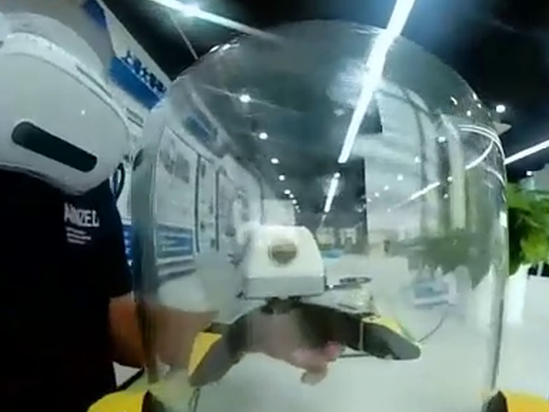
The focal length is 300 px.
<question>Compute the depth of point <511, 157> in camera coordinates.</question>
<answer>3.70 meters</answer>
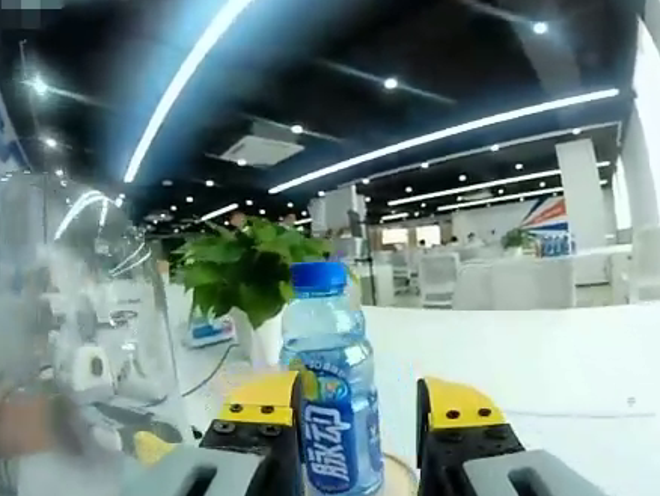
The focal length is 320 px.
<question>Compute the depth of the leafy green potted plant at pixel <244, 267> in camera coordinates.</question>
<answer>0.60 meters</answer>
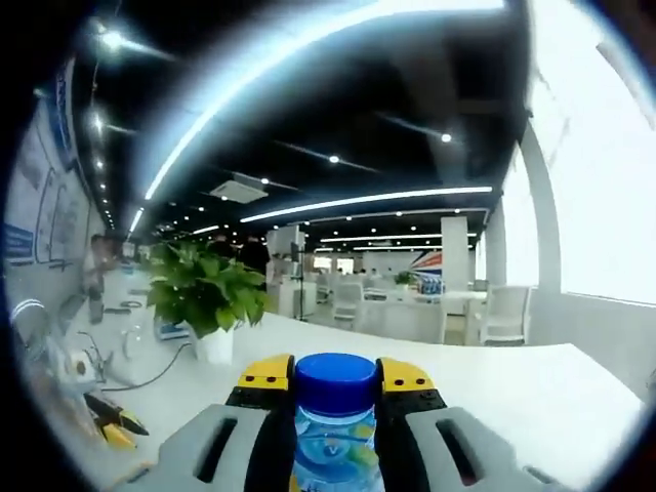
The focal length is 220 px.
<question>Compute the depth of the potted plant at pixel <205, 292> in camera coordinates.</question>
<answer>0.44 meters</answer>
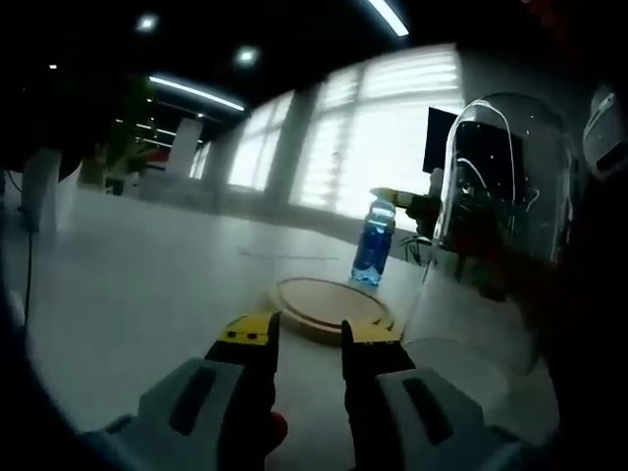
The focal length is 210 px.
<question>Compute the depth of point <365, 161> in camera coordinates.</question>
<answer>1.74 meters</answer>
